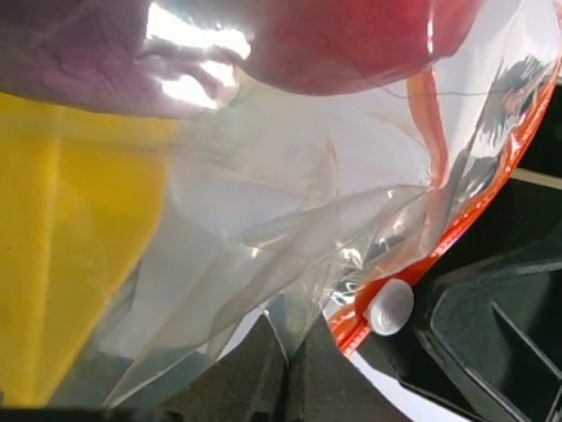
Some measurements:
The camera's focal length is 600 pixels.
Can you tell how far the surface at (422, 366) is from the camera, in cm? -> Close to 21.6 cm.
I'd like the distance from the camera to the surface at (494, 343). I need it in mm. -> Approximately 191 mm.
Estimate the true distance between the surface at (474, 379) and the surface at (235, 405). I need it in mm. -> Close to 128 mm.
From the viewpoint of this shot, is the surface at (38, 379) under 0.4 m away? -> yes
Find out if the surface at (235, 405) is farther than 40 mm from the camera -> yes
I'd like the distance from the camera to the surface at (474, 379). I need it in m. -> That's 0.185 m.
